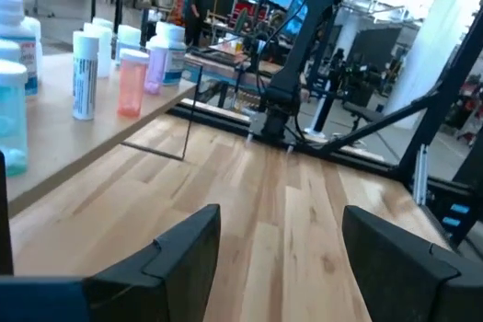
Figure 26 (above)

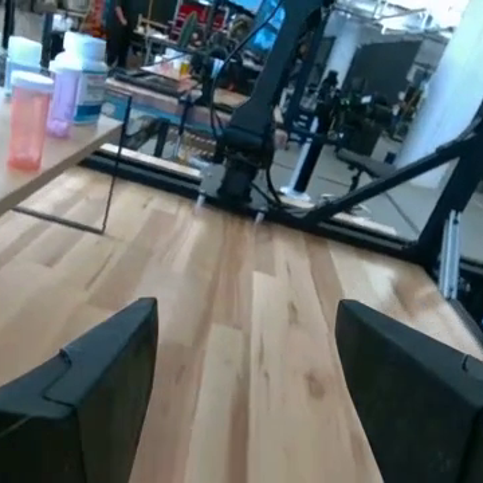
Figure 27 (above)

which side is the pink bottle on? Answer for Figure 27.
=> Left
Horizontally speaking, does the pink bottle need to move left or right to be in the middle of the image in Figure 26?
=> Right
